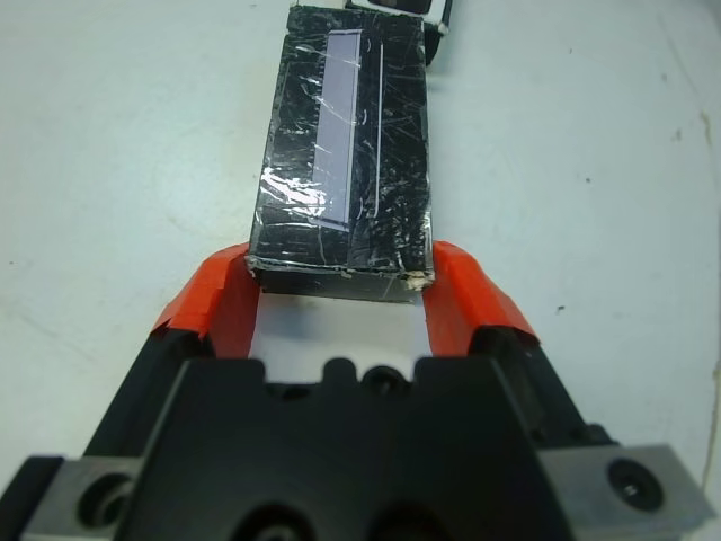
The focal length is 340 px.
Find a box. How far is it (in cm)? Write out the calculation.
Position in the image: (341, 222)
Edge pixels: (265, 147), (427, 159)
Size in the image = sqrt((427 - 265)^2 + (159 - 147)^2) = 162 px
Actual size: about 5.5 cm
Distance = focal length * actual size / size in the image = 340 * 5.5 / 162 = 11.5 cm
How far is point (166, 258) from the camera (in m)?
0.125
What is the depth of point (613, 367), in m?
0.129
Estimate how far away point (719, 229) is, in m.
0.160
